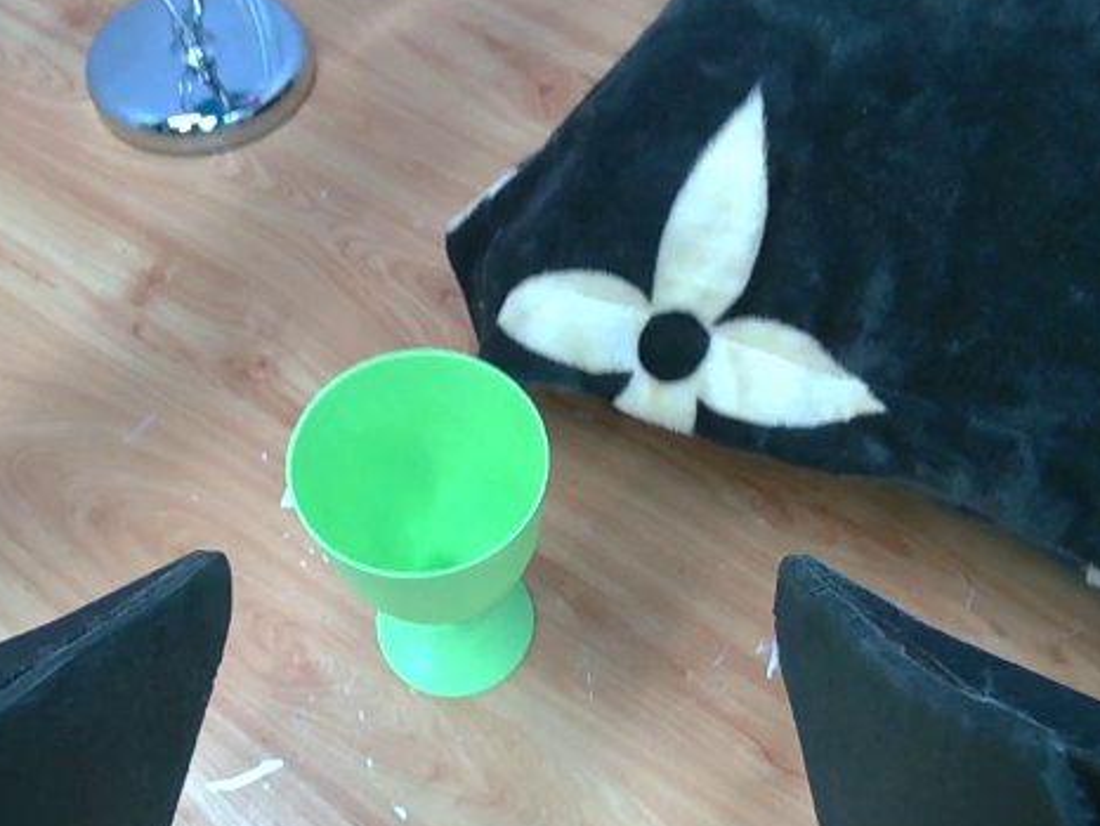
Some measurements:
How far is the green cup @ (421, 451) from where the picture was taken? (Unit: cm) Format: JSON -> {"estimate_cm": 34.2}
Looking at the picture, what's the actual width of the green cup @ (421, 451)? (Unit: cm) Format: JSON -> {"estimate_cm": 7.6}
